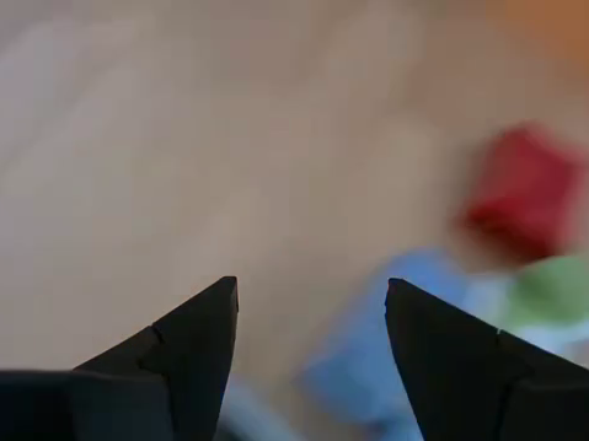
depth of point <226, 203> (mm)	188
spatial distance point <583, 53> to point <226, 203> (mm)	257
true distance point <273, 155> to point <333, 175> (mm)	32
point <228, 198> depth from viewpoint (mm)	189
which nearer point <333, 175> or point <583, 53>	point <333, 175>
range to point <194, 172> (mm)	190
